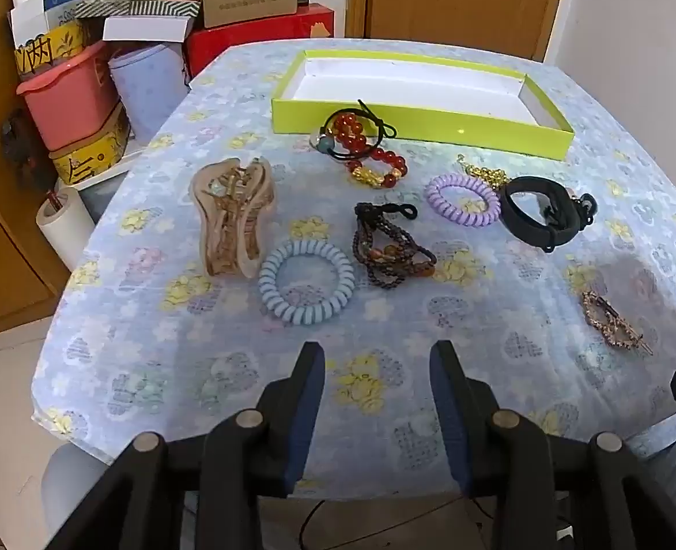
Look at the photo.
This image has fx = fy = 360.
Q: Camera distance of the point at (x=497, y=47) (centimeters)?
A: 107.6 centimeters
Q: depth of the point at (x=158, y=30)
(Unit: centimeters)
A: 57.6 centimeters
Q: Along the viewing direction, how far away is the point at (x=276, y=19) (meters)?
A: 0.722 meters
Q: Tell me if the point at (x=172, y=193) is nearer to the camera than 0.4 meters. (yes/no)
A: Yes
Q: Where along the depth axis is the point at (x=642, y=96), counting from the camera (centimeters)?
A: 79.5 centimeters
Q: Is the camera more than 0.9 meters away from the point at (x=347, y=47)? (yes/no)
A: No
